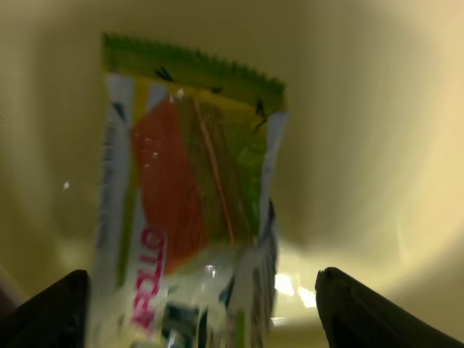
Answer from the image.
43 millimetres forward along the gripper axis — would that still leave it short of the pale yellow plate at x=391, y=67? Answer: no
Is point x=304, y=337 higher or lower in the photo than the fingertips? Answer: lower
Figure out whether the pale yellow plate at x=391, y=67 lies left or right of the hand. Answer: right
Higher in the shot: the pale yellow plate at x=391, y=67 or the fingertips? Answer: the pale yellow plate at x=391, y=67
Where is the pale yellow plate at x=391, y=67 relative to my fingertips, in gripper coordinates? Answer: right by 55 millimetres; up by 61 millimetres; forward by 23 millimetres
